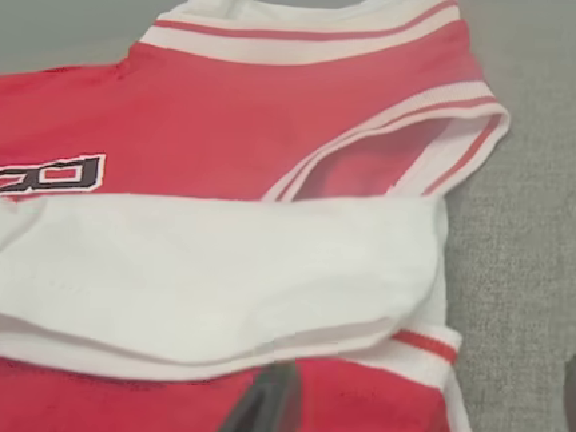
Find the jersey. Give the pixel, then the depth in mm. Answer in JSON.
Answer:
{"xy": [38, 256], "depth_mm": 182}

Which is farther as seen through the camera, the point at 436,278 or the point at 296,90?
the point at 296,90

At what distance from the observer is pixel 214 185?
236 millimetres

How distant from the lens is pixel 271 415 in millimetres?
90

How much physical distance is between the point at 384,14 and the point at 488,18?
50mm

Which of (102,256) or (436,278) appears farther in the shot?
(102,256)

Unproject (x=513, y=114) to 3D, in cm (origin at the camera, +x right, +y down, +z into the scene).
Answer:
(8.1, -3.7, 23.3)

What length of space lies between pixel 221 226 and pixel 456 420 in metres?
0.081

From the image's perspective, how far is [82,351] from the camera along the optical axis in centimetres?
16.8

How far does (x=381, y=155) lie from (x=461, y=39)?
74 millimetres

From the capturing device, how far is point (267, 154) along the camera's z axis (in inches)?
9.49

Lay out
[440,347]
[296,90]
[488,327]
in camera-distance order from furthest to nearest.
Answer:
[296,90]
[488,327]
[440,347]

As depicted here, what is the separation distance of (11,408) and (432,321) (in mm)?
104

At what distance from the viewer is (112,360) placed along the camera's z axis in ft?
0.540

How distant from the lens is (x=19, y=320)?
0.169 metres

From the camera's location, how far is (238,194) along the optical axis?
8.94 inches

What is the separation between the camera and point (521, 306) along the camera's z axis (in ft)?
0.542

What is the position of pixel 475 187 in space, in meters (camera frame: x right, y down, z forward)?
(0.059, -0.009, 0.206)
